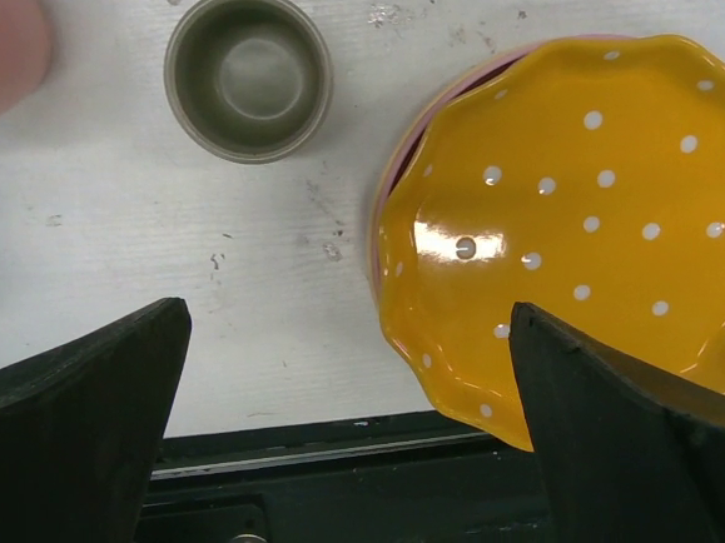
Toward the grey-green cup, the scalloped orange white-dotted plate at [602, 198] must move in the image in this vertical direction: up.
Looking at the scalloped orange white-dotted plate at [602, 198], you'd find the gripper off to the left in this shot.
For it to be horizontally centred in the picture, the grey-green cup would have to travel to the right.
